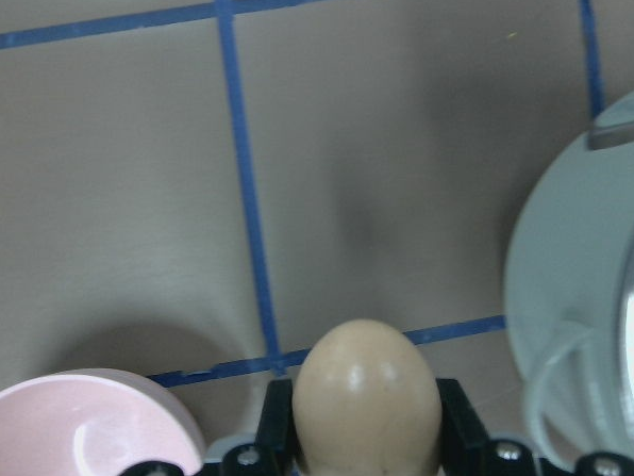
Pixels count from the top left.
<question>Report the depth value at the spot at (x=376, y=360). Reply in plain English.</question>
<answer>I'd estimate 13.8 centimetres.</answer>
<question>How distant is the spot at (x=202, y=147) from the spot at (x=376, y=360)? Reply in plain English.</question>
<answer>Straight line: 23.6 centimetres.</answer>
<question>From this vantage point, how far off is the spot at (x=202, y=147)? Reply in plain English.</question>
<answer>Maybe 33.3 centimetres.</answer>
<question>what depth is the spot at (x=423, y=447) at
Reply in plain English.</question>
<answer>Around 13.2 centimetres.</answer>
<question>Measure the spot at (x=194, y=114) to the spot at (x=423, y=447), straight line. Reply in plain English.</question>
<answer>Looks like 26.7 centimetres.</answer>
<question>Where along the depth axis is the spot at (x=388, y=282), counting from the camera? Reply in plain English.</question>
<answer>That's 34.0 centimetres.</answer>
<question>Please tell me the depth of the spot at (x=194, y=114) as seen from the camera. Reply in plain English.</question>
<answer>That's 33.1 centimetres.</answer>
